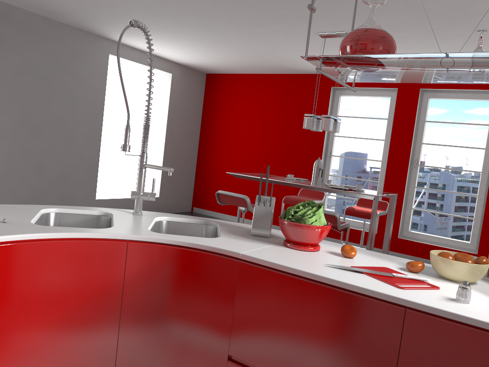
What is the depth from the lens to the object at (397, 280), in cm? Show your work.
Edge pixels: (355, 267), (439, 288)
Physical span across the view ≈ 30.3 cm
Span in pixels = sqrt((439 - 355)^2 + (288 - 267)^2) = 87 px
Focal length ≈ 420 px
Depth = focal length * physical span / span in pixels = 420 * 30.3 / 87 = 146.3 cm
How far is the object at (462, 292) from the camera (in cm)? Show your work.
Edge pixels: (464, 280), (464, 303)
Physical span across the view ≈ 7.0 cm
Span in pixels = 303 - 280 = 23 px
Depth = focal length * physical span / span in pixels = 420 * 7.0 / 23 = 127.8 cm
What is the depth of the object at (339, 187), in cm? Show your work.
Edge pixels: (327, 186), (349, 189)
Physical span across the view ≈ 21.8 cm
Span in pixels = sqrt((349 - 327)^2 + (189 - 186)^2) = 22 px
Depth = focal length * physical span / span in pixels = 420 * 21.8 / 22 = 416.2 cm
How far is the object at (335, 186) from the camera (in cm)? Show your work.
Edge pixels: (325, 184), (343, 186)
Physical span across the view ≈ 19.8 cm
Span in pixels = sqrt((343 - 325)^2 + (186 - 184)^2) = 18 px
Depth = focal length * physical span / span in pixels = 420 * 19.8 / 18 = 462.0 cm
